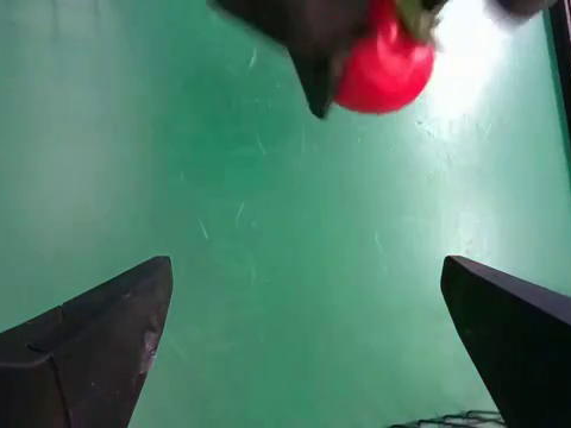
Which one's nearer, the spot at <238, 149> or the spot at <512, 247>?
the spot at <238, 149>

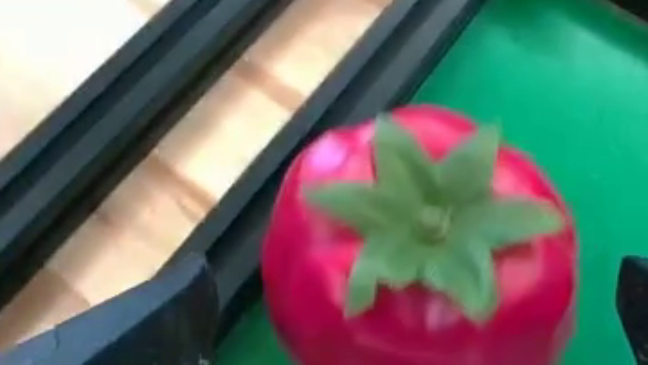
Which one's nearer, the spot at <294, 216> or the spot at <92, 286>?
the spot at <294, 216>

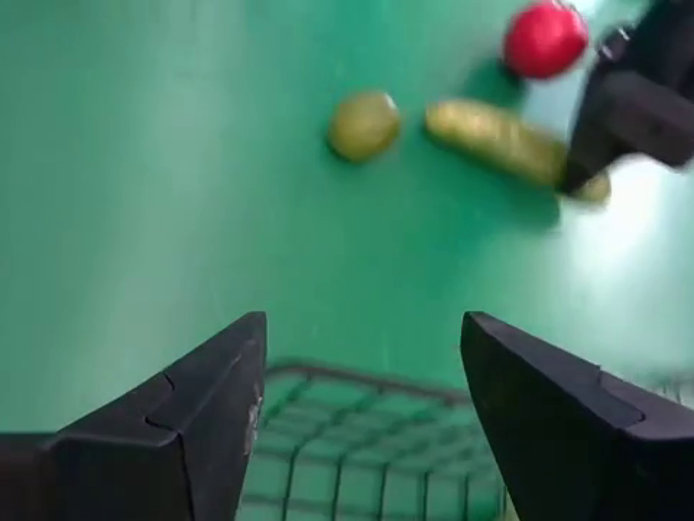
Which one's nearer, the spot at <282, 316> or the spot at <655, 238>?
the spot at <282, 316>

